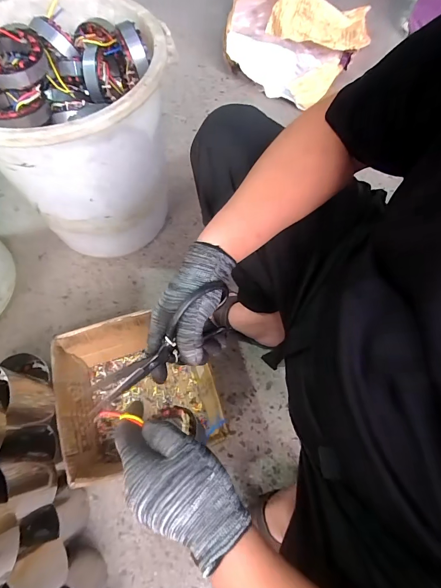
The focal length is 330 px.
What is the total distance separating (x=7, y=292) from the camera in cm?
81.6

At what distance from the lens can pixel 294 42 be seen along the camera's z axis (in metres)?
1.20

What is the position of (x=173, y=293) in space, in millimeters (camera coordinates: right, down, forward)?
(-54, -2, 369)

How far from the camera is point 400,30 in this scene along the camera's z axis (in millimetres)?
1456

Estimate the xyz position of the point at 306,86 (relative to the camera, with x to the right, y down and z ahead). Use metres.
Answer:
(0.304, -0.741, 1.128)

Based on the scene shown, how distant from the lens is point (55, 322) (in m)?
0.84

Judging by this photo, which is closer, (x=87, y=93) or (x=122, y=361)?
(x=87, y=93)

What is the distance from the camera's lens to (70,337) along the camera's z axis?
685 millimetres

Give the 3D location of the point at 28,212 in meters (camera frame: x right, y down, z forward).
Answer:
(-0.578, -0.249, 0.948)

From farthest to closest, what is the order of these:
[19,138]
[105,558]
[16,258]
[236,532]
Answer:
[16,258] → [105,558] → [19,138] → [236,532]

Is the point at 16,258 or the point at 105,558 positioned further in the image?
the point at 16,258

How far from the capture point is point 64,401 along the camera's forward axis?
65.7 centimetres

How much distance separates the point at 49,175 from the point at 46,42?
250mm

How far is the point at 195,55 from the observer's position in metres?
1.27

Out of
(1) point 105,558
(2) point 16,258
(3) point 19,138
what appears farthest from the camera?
(2) point 16,258

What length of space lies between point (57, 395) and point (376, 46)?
1.85 meters

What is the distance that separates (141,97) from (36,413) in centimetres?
57.9

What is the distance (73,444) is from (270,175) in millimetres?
593

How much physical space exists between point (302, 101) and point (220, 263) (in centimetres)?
104.4

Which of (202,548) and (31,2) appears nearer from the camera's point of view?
(202,548)

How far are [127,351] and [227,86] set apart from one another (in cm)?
105.4

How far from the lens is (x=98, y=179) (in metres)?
0.60

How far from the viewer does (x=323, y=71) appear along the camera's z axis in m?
1.13
